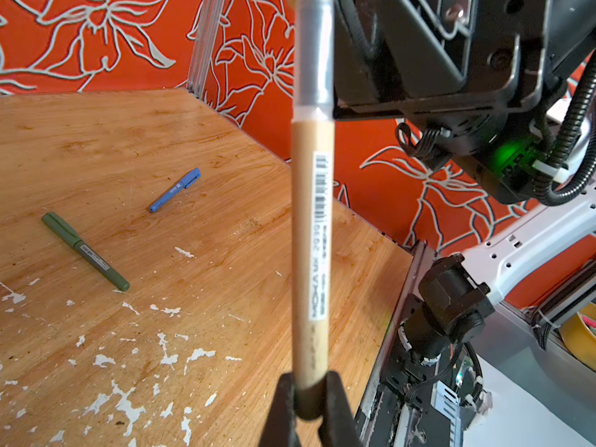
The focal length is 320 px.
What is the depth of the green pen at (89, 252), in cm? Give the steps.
Actual size ≈ 13.9 cm
Edge pixels: (45, 214), (129, 288)
Size in the image = √((129 − 45)² + (288 − 214)²) = 112 px
Distance from the camera = focal length × actual size ÷ size in the image = 320 × 13.9 ÷ 112 = 39.7 cm
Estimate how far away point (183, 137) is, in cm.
66.3
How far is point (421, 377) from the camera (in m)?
0.441
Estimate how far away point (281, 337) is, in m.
0.406
